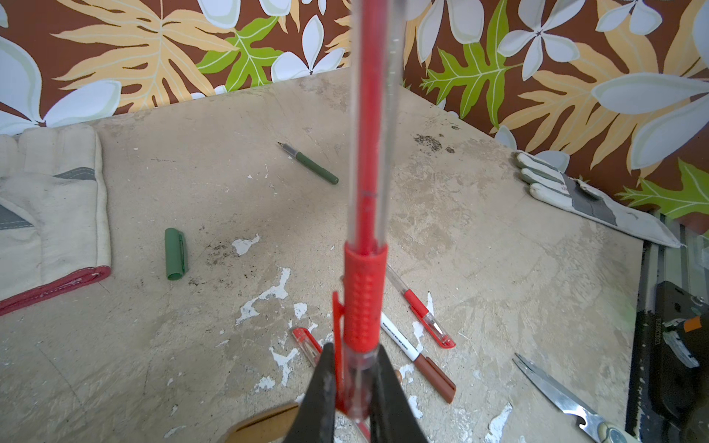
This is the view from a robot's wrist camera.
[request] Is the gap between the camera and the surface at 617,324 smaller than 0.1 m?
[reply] no
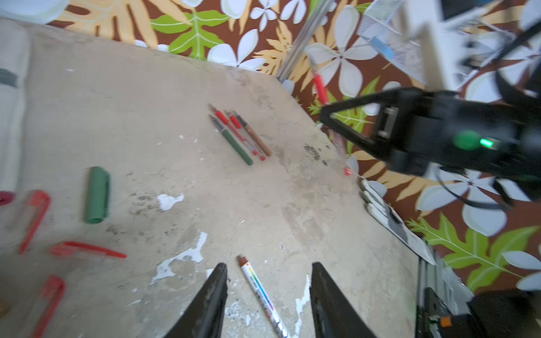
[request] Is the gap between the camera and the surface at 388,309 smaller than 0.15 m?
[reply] no
